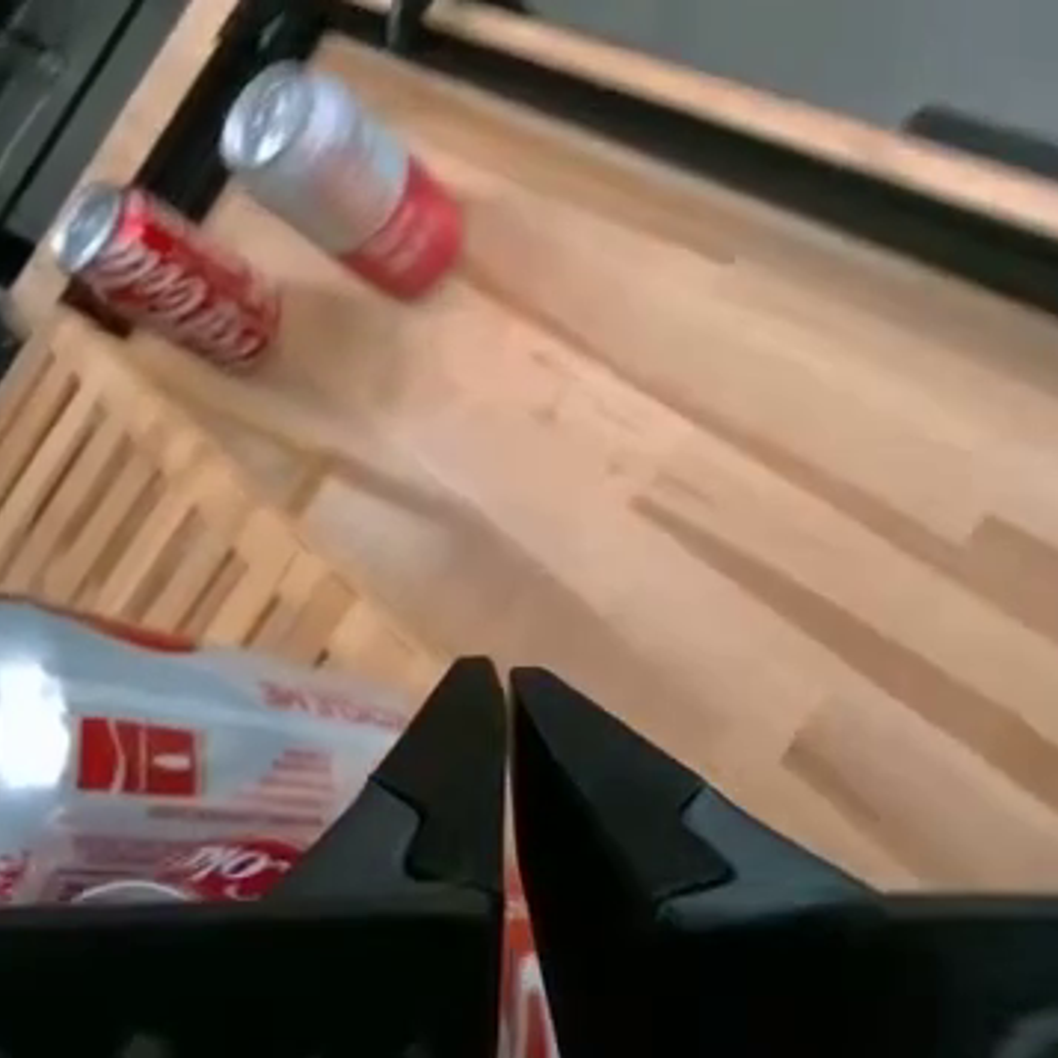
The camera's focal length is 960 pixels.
When the white canned beverage located at column 37, row 745 is the comparison point, does the can located at column 318, row 161 sit closer to the camera or farther from it?
A) closer
B) farther
B
Is the can located at column 318, row 161 too wide to fit between gripper fingers opened all the way to 10 centimetres?
A) Yes
B) No
B
From the can located at column 318, row 161, is the white canned beverage located at column 37, row 745 down or up in the frame?
A) up
B) down
B
Which direction must the white canned beverage located at column 37, row 745 be moved, horizontally, to be centred in the photograph?
A) left
B) right
B
